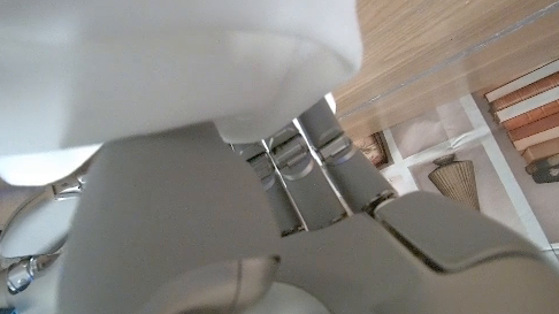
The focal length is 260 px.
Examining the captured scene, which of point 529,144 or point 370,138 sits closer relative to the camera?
point 529,144

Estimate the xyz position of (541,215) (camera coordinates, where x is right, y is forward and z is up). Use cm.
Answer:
(42.5, 46.2, -9.0)

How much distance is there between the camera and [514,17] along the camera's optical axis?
254mm

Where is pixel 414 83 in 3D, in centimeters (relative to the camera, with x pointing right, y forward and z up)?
(16.8, 34.6, 8.5)

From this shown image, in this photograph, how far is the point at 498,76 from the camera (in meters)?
0.44

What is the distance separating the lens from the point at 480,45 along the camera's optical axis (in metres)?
0.29

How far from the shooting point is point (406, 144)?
594 millimetres

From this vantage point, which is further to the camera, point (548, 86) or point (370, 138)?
point (370, 138)

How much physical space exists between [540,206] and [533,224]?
1.22 inches

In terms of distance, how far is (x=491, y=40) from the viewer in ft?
0.94

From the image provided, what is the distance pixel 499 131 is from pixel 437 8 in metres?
0.40

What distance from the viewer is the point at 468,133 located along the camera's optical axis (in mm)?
519

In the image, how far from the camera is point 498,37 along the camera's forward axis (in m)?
0.28

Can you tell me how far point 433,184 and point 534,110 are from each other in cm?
18.6

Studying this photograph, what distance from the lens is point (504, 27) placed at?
0.27 m

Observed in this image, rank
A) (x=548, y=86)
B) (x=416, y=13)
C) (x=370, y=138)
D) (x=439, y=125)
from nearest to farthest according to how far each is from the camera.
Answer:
1. (x=416, y=13)
2. (x=548, y=86)
3. (x=439, y=125)
4. (x=370, y=138)

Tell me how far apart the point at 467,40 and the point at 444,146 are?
1.066ft

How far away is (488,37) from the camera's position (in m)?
0.28

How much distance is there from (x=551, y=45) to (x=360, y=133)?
0.29 meters

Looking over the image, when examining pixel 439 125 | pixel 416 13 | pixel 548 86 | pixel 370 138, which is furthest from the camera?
pixel 370 138

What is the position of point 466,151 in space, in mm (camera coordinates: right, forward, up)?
(350, 524, 9)

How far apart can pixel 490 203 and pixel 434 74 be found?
1.024 feet

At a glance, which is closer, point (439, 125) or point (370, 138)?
point (439, 125)
